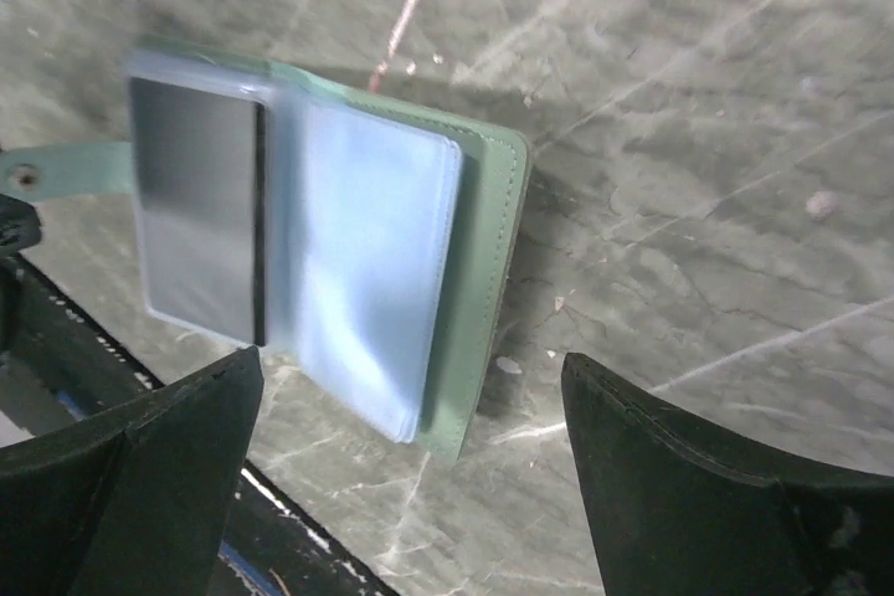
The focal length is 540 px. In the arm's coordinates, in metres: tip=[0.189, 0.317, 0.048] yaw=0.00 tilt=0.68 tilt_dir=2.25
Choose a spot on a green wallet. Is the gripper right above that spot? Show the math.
Green wallet: at (88, 168)
Spot straight below the gripper: (420, 353)
Offset right in the picture ≈ -0.147 m
Offset up in the picture ≈ 0.044 m
Picture right, in the arm's axes = (cos(yaw), sin(yaw)) = (cos(0.00), sin(0.00)) = (1.000, 0.000)
Picture up, in the arm's axes = (-sin(yaw), cos(yaw)) = (0.000, 1.000)
Move = offset right * picture right + offset up * picture up = -0.147 * (1.000, 0.000) + 0.044 * (0.000, 1.000) = (-0.147, 0.044) m
Goal = tip + move = (0.189, 0.317) + (-0.147, 0.044) = (0.042, 0.361) m
Length of the move = sqrt((-0.147)^2 + 0.044^2) = 0.153 m
Lined up (within 0.02 m)? 0.153 >= 0.02, so no
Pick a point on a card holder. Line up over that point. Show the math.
Card holder: at (293, 216)
Spot straight below the gripper: (420, 353)
Offset right in the picture ≈ -0.053 m
Offset up in the picture ≈ 0.033 m
Picture right, in the arm's axes = (cos(yaw), sin(yaw)) = (cos(0.00), sin(0.00)) = (1.000, 0.000)
Picture up, in the arm's axes = (-sin(yaw), cos(yaw)) = (0.000, 1.000)
Move = offset right * picture right + offset up * picture up = -0.053 * (1.000, 0.000) + 0.033 * (0.000, 1.000) = (-0.053, 0.033) m
Goal = tip + move = (0.189, 0.317) + (-0.053, 0.033) = (0.136, 0.350) m
Length of the move = sqrt((-0.053)^2 + 0.033^2) = 0.062 m
Lined up already (within 0.02 m)? 0.062 >= 0.02, so no
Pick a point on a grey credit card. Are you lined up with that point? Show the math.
Grey credit card: at (198, 127)
Spot straight below the gripper: (420, 353)
Offset right in the picture ≈ -0.080 m
Offset up in the picture ≈ 0.060 m
Picture right, in the arm's axes = (cos(yaw), sin(yaw)) = (cos(0.00), sin(0.00)) = (1.000, 0.000)
Picture up, in the arm's axes = (-sin(yaw), cos(yaw)) = (0.000, 1.000)
Move = offset right * picture right + offset up * picture up = -0.080 * (1.000, 0.000) + 0.060 * (0.000, 1.000) = (-0.080, 0.060) m
Goal = tip + move = (0.189, 0.317) + (-0.080, 0.060) = (0.109, 0.377) m
Length of the move = sqrt((-0.080)^2 + 0.060^2) = 0.100 m
Lined up (within 0.02 m)? 0.100 >= 0.02, so no
